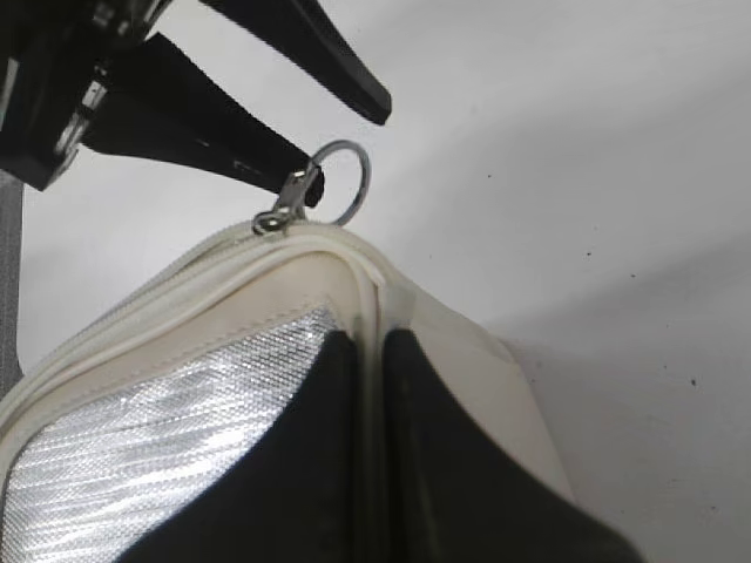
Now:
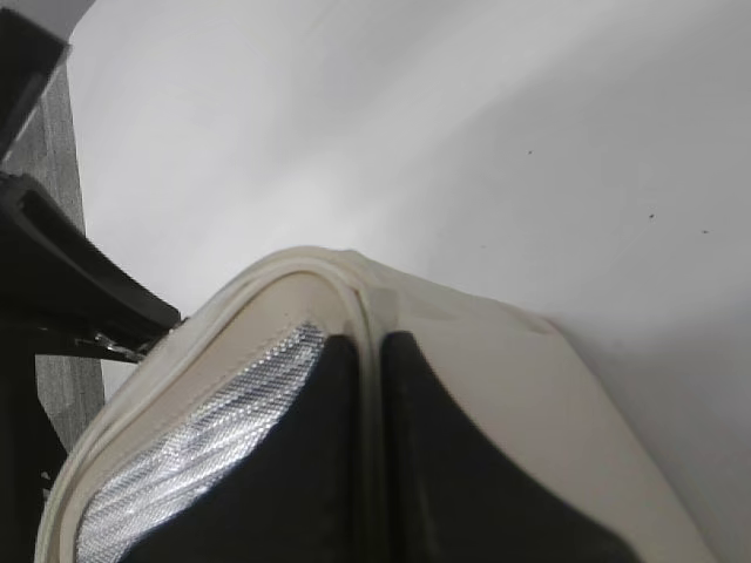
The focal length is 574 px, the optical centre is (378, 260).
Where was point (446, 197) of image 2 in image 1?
[431, 210]
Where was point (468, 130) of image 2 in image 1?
[464, 151]
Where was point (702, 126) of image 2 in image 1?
[681, 194]
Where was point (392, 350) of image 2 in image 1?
on the gripper
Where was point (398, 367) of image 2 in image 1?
on the gripper
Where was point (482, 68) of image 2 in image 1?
[489, 96]
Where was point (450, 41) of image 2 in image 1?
[462, 63]
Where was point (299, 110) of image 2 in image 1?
[300, 95]
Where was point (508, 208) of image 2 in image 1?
[489, 232]
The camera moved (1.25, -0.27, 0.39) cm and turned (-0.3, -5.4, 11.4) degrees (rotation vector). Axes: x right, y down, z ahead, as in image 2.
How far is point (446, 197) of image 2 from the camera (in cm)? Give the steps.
Match in image 1: (431, 210)
Lens distortion: small
Corrected for the turn = (431, 210) rotated by (0.3, 5.4, -11.4) degrees = (474, 191)
Parallax in x = 474 - 446 = 28 px
Pixels from centre = 474 - 378 = 96 px
Depth = (focal length * move right - pixels from centre * move ahead) / parallax = (574 * 1.25 - 96 * 0.39) / 28 = (717.5 - 37.44) / 28 = 680.06 / 28 = 24.3 cm
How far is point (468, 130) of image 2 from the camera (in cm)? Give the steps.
Match in image 1: (464, 151)
Lens distortion: small
Corrected for the turn = (464, 151) rotated by (0.3, 5.4, -11.4) degrees = (496, 125)
Parallax in x = 496 - 468 = 28 px
Pixels from centre = 496 - 378 = 118 px
Depth = (focal length * move right - pixels from centre * move ahead) / parallax = (574 * 1.25 - 118 * 0.39) / 28 = (717.5 - 46.02) / 28 = 671.48 / 28 = 24.0 cm
